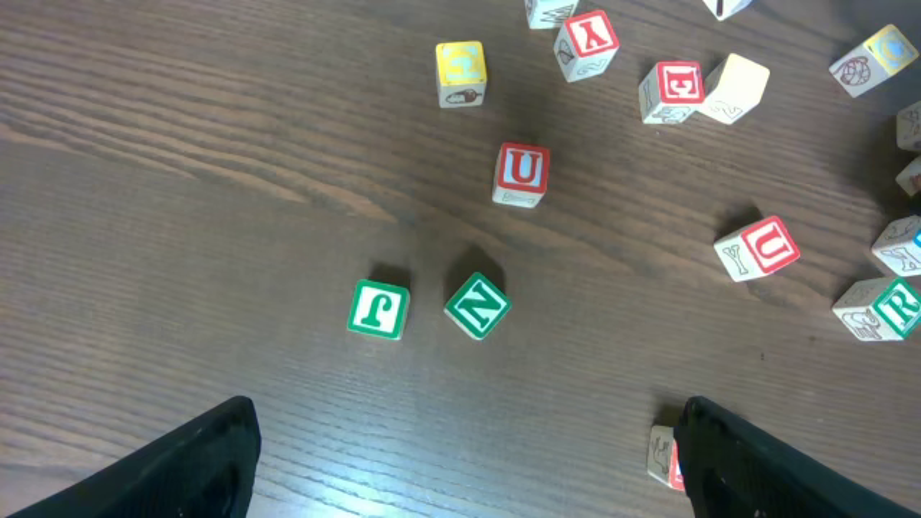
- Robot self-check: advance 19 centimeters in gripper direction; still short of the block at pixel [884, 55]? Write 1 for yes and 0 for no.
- 1
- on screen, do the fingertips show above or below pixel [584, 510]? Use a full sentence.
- In the photo, the fingertips are above pixel [584, 510].
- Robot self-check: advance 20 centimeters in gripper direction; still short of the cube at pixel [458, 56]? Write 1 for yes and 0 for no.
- 1
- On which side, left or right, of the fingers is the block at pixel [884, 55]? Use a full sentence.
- To grasp the block at pixel [884, 55], the jaws have to slide right.
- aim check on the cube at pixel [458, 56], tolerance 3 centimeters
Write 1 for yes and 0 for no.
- 0
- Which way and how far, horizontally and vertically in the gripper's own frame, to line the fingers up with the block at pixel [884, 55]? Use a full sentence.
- In the end effector's frame, pointing the fingers straight at the block at pixel [884, 55] calls for a shift of 28.9 centimeters right and 5.8 centimeters up.
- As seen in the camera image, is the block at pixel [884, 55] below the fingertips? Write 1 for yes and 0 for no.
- 0.
